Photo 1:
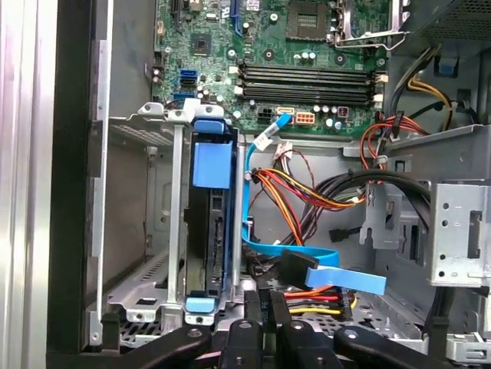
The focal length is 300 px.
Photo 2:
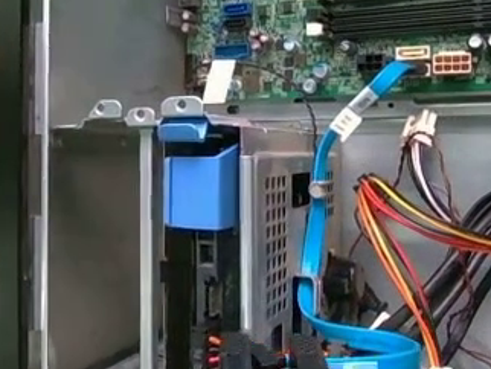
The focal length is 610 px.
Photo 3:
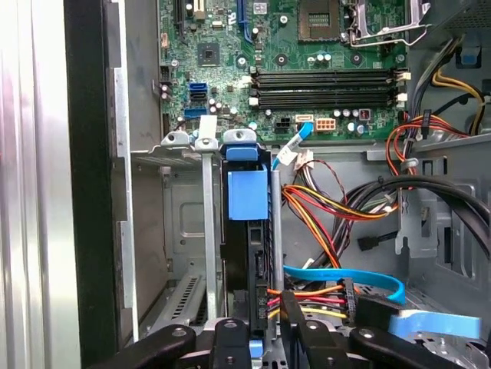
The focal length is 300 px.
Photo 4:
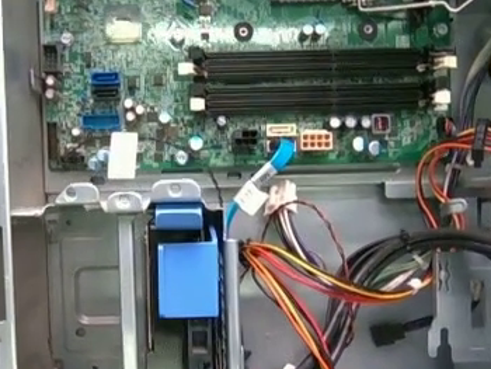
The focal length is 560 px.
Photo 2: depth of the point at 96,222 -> 30.4 centimetres
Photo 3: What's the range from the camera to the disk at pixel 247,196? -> 16.4 centimetres
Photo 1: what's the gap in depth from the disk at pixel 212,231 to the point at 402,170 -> 9.7 centimetres
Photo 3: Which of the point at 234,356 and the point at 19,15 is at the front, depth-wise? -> the point at 234,356
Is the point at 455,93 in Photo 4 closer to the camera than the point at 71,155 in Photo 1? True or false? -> false
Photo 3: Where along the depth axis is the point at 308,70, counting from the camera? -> 29.7 centimetres
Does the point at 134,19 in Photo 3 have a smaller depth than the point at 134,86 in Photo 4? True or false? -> true
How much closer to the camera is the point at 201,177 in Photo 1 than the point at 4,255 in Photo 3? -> 14.1 centimetres
